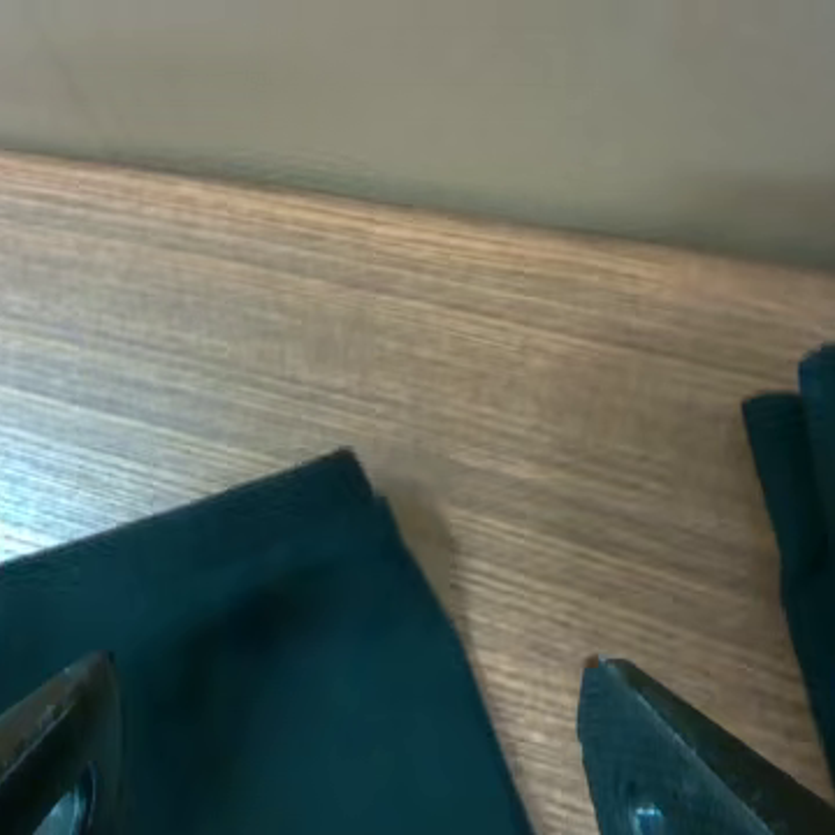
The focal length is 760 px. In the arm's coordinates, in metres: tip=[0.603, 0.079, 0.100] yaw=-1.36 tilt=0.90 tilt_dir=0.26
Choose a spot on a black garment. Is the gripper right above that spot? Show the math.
Black garment: pixel (307, 722)
Going straight down, the gripper lands at: (395, 745)
Error right in the image ≈ -0.023 m
Error up in the image ≈ 0.005 m
Image right, in the arm's axes = (cos(yaw), sin(yaw)) = (cos(-1.36), sin(-1.36)) = (0.209, -0.978)
Image up, in the arm's axes = (-sin(yaw), cos(yaw)) = (0.978, 0.209)
Move = error right × image right + error up × image up = -0.023 × (0.209, -0.978) + 0.005 × (0.978, 0.209) = (0.000, 0.024) m
New position = tip + move = (0.603, 0.079) + (0.000, 0.024) = (0.603, 0.103) m
Length of the move = √(0.000² + 0.024²) = 0.024 m
Lined up (within 0.02 m)? 0.024 ≥ 0.02, so no
